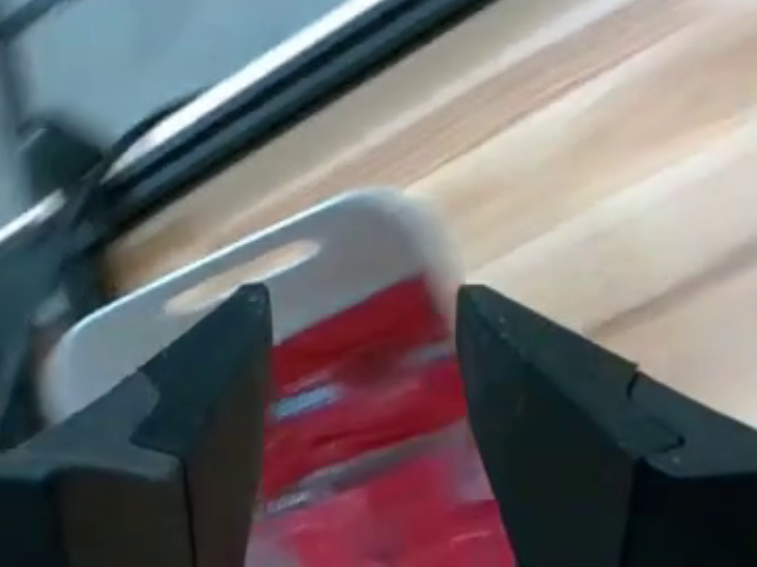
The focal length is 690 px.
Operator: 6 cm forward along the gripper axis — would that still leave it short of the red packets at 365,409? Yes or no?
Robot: yes
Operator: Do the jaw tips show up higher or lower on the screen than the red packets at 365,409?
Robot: higher
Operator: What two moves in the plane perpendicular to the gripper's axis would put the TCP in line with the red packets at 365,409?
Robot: right by 1.3 cm and down by 11.0 cm
